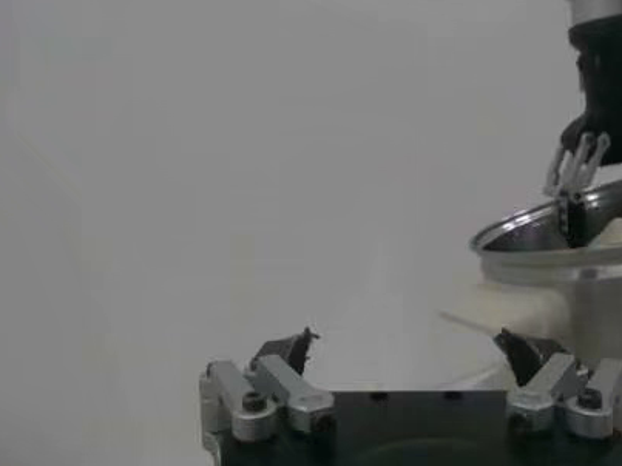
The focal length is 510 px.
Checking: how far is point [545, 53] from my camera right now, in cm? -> Roughly 64.9 cm from the viewpoint.
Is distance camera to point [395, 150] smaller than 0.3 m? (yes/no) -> no
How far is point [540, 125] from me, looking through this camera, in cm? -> About 65.2 cm from the camera.
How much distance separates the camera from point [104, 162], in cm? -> That's 59.2 cm.
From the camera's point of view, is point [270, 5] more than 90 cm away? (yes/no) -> no
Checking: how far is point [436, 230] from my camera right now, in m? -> The camera is 0.642 m from point [436, 230].
